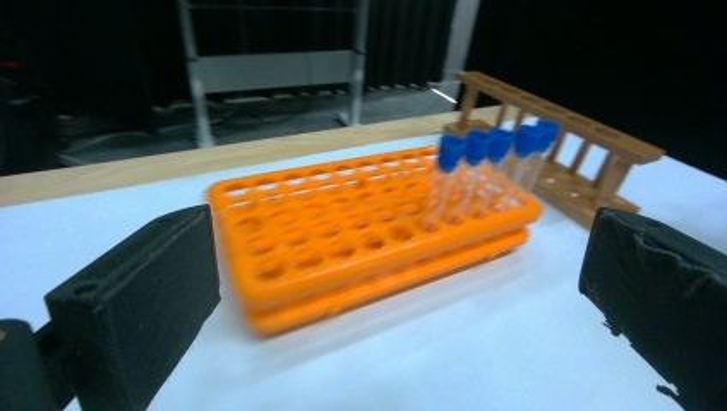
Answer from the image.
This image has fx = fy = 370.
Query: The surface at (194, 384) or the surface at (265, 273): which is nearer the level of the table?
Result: The surface at (194, 384).
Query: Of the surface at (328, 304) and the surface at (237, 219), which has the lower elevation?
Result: The surface at (328, 304).
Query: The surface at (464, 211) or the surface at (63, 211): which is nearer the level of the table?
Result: The surface at (63, 211).
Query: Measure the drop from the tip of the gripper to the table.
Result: 13.9 centimetres.
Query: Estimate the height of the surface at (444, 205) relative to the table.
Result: 6.4 centimetres.
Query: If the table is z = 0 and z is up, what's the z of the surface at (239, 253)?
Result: 4.9 centimetres.
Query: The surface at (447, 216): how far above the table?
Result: 5.1 centimetres.
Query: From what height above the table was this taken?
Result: 21.1 centimetres.
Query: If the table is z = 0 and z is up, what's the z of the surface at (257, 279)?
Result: 4.7 centimetres.
